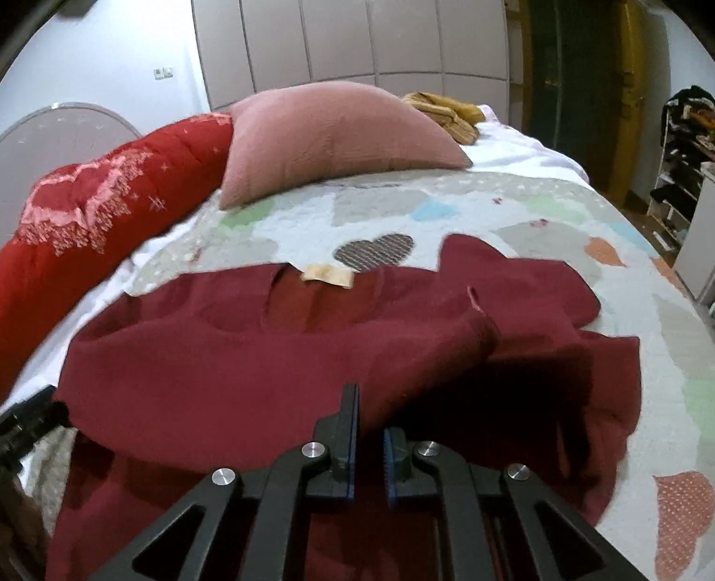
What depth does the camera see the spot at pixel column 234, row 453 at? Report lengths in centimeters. 10.4 cm
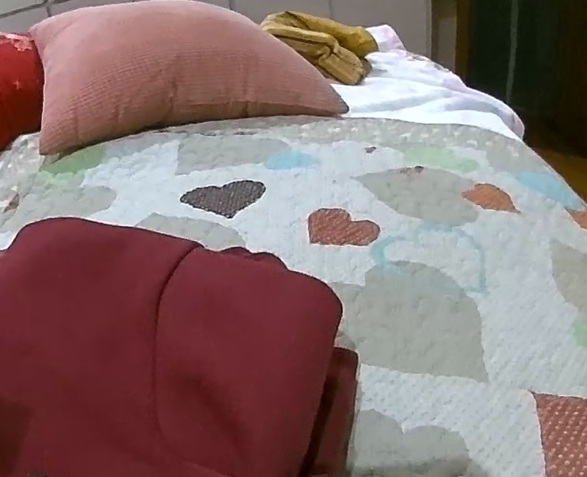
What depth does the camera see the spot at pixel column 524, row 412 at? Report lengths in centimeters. 24.0 cm
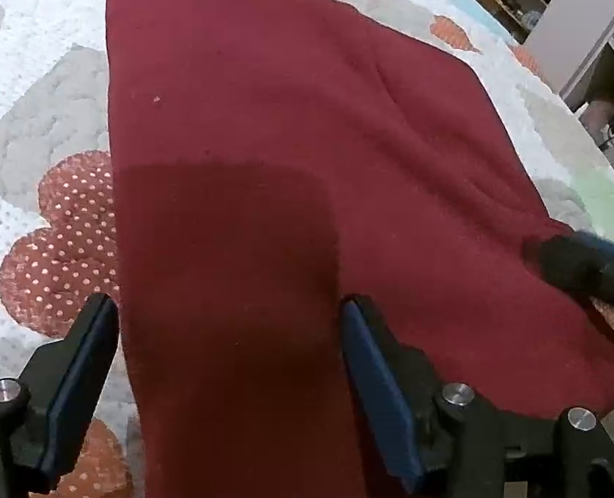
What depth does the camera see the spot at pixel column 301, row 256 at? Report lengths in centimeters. 13.0 cm
